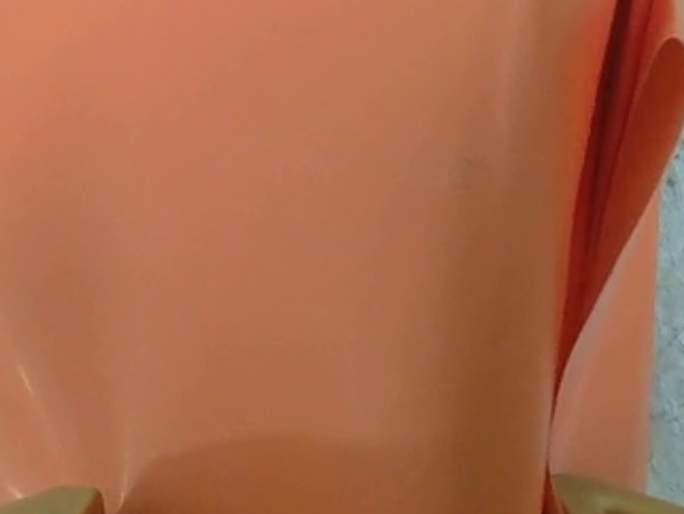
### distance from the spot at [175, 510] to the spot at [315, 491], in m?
0.017 m.

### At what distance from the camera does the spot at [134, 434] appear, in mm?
91 mm.

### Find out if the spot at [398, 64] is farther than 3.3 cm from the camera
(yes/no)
Yes.

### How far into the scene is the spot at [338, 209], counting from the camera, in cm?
8.2 cm.

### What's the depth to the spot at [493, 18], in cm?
7.8 cm.

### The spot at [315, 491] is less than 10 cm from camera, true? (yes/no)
Yes.

